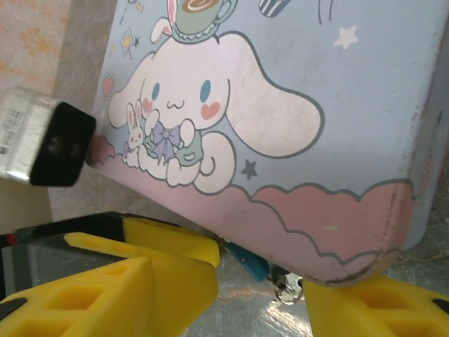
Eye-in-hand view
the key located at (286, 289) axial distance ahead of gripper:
1.3in
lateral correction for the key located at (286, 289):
right
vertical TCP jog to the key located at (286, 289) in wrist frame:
down: 2.0in
